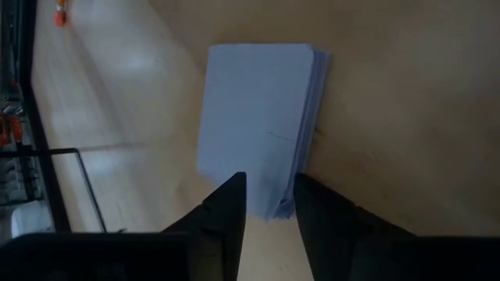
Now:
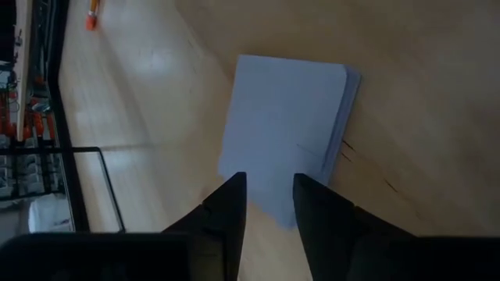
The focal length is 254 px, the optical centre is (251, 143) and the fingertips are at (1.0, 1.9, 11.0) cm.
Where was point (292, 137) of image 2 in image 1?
[265, 126]
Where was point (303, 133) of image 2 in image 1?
[274, 121]
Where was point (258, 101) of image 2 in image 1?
[230, 92]
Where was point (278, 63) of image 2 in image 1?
[248, 51]
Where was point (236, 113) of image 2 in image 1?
[209, 106]
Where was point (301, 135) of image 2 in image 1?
[273, 123]
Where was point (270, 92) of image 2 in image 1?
[241, 82]
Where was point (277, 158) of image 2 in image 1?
[250, 149]
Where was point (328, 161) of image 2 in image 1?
[301, 145]
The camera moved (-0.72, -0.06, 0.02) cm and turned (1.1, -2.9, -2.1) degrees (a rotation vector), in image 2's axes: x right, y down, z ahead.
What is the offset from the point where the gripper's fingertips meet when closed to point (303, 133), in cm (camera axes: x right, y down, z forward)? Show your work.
Match in image 1: (274, 121)
Lens distortion: small
Corrected for the turn = (274, 121) rotated by (-1.1, 2.9, 2.1) degrees = (288, 127)
Shift in x = 288 - 303 = -15 px
Pixels from centre = 288 - 251 = 37 px
Depth = (focal length * move right - pixels from centre * move ahead) / shift = (254 * (-0.72) - 37 * 0.02) / (-15) = (-182.88 - 0.74) / (-15) = -183.62 / (-15) = 12.2 cm
Right of the camera = (x - centre x) * depth / focal length = (303 - 251) * 12.2 / 254 = 2.5 cm
Down from the camera = (y - centre y) * depth / focal length = (133 - 143) * 12.2 / 254 = -0.5 cm
Offset = (right, down, depth) - fingertips = (2.5, -0.5, 12.2) - (1.0, 1.9, 11.0) = (1.5, -2.4, 1.2) cm
Between the fingers? no
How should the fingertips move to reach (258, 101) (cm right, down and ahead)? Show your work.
Match in image 1: (230, 92)
Lens distortion: small
Corrected for the turn = (230, 92) rotated by (-1.1, 2.9, 2.1) degrees = (245, 97)
Shift in x = 245 - 258 = -13 px
Pixels from centre = 245 - 251 = -6 px
Depth = (focal length * move right - pixels from centre * move ahead) / shift = (254 * (-0.72) - (-6) * 0.02) / (-13) = (-182.88 - (-0.12)) / (-13) = -182.76 / (-13) = 14.1 cm
Right of the camera = (x - centre x) * depth / focal length = (258 - 251) * 14.1 / 254 = 0.4 cm
Down from the camera = (y - centre y) * depth / focal length = (101 - 143) * 14.1 / 254 = -2.3 cm
Offset = (right, down, depth) - fingertips = (0.4, -2.3, 14.1) - (1.0, 1.9, 11.0) = (-0.6, -4.2, 3.1) cm
Between the fingers? no
